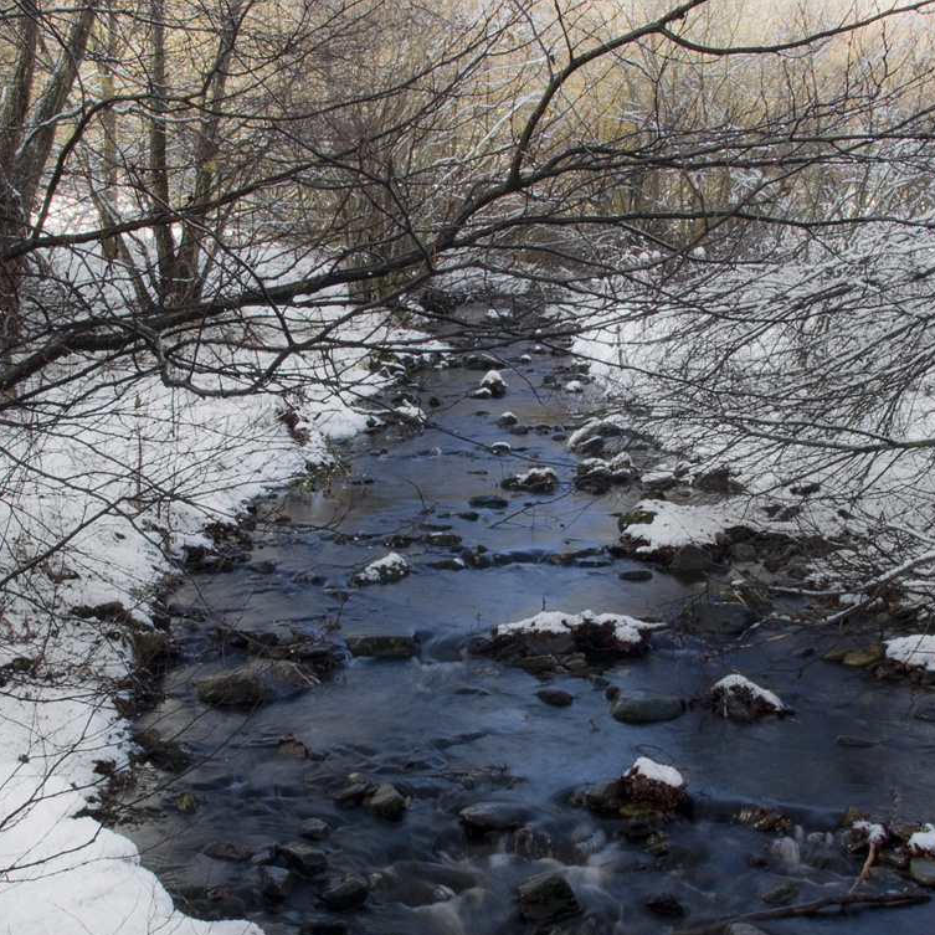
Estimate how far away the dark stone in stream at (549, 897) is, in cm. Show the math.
Opposite edges: (518, 908), (573, 889)
Real size ~ 27.5 cm
Size in the image = sqrt((573 - 518)**2 + (908 - 889)**2) = 58 px
Focal length ~ 1160 px
Depth = focal length * real size / size in the image = 1160 * 27.5 / 58 = 550.0 cm
